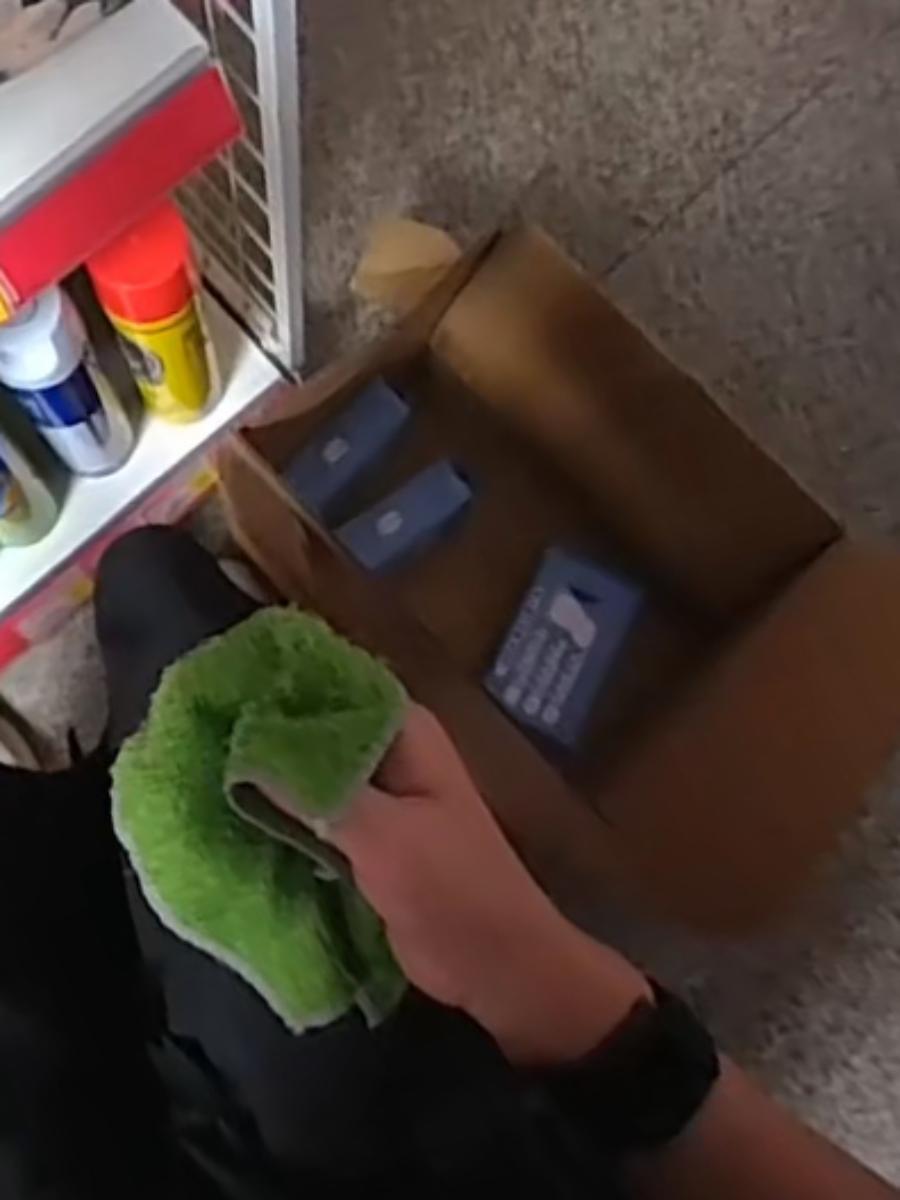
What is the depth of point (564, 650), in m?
1.023
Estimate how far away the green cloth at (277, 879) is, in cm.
43.1
